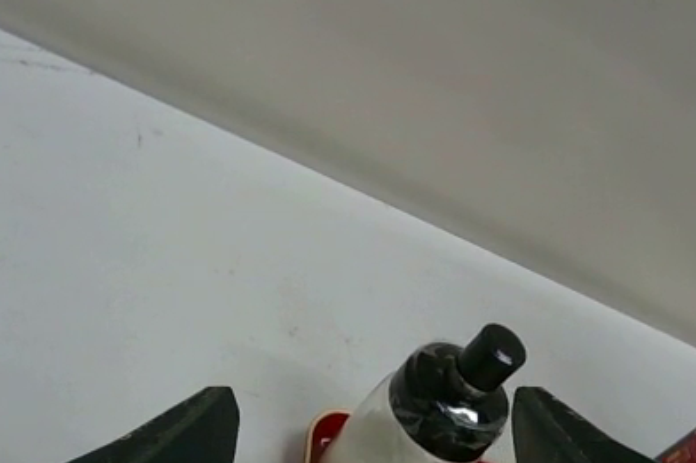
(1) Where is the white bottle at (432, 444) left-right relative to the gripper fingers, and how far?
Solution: right: 2.3 cm
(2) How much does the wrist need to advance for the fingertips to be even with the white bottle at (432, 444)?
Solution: ~8.0 cm
